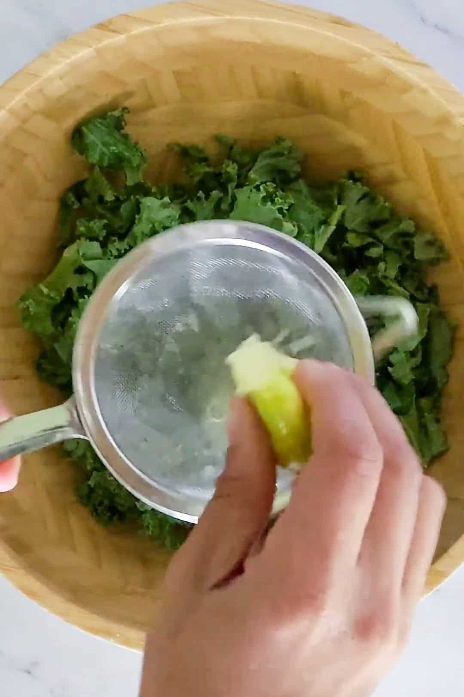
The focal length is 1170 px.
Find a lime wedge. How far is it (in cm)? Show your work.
Position in the image: (273, 397)
Opposite edges: (247, 339), (303, 463)
Size in the image = √((303 − 247)² + (463 − 339)²) = 136 px
Actual size ≈ 4.8 cm
Depth = focal length × actual size ÷ size in the image = 1170 × 4.8 ÷ 136 = 41.3 cm
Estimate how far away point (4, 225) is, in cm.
58.5
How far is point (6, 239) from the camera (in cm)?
59.0
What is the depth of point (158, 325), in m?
0.56
